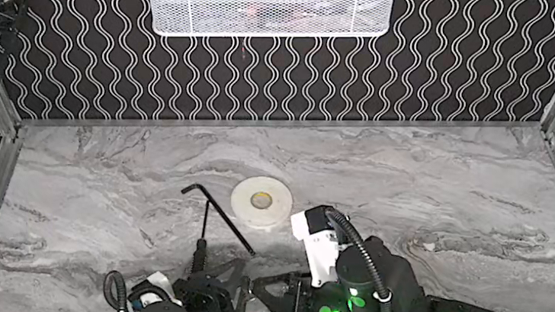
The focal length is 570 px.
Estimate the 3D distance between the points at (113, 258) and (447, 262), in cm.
59.8
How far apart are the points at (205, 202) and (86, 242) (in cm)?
23.1
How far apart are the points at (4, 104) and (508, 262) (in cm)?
103.9
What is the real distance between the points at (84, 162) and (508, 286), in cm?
83.5
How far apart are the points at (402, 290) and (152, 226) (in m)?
0.629
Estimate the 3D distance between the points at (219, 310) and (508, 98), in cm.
85.9
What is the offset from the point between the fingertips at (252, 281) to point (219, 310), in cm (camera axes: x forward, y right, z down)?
-4.1, -3.9, 2.8
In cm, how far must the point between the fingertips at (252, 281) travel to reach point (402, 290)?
24.1
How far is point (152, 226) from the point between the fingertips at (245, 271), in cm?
34.4
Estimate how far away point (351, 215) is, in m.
1.075
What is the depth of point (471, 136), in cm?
120.4
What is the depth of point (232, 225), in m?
1.058
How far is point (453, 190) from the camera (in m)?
1.122
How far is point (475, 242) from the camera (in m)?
1.041
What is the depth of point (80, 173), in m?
1.143
